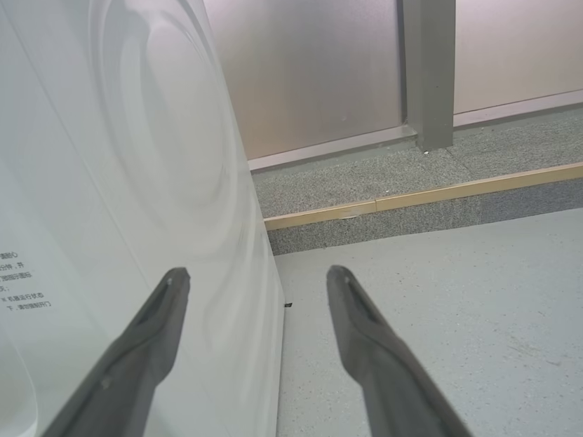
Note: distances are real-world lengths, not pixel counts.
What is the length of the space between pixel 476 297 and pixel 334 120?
630 millimetres

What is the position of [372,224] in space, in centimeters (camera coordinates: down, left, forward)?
(1.5, -20.2, 90.6)

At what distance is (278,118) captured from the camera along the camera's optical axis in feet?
3.477

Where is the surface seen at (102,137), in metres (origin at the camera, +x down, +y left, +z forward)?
(-0.052, 0.121, 0.211)

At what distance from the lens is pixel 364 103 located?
105.1 cm

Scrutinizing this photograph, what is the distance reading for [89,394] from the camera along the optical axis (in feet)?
0.198

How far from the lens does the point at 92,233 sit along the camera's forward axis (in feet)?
0.623

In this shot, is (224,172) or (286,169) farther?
(286,169)

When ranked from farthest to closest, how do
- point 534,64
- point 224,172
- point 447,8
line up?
point 534,64 > point 447,8 > point 224,172

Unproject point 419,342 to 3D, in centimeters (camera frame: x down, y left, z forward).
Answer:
(21.9, -22.3, 62.6)

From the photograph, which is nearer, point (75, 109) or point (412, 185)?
point (75, 109)

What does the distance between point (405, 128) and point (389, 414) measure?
109.8 centimetres

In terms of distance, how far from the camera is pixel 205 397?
302 mm

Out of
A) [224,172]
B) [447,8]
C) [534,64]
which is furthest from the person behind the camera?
[534,64]

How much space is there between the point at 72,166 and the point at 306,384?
0.543 metres

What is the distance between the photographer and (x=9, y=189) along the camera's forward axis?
0.486 ft

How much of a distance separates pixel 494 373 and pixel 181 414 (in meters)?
0.505

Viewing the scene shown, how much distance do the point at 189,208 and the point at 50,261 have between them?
0.167m

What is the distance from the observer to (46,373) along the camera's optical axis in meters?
0.209

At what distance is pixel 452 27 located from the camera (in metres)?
0.887

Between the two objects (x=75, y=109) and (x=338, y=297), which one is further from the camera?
(x=75, y=109)

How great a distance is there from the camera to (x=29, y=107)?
15.7cm

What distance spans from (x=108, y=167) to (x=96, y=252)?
57 millimetres
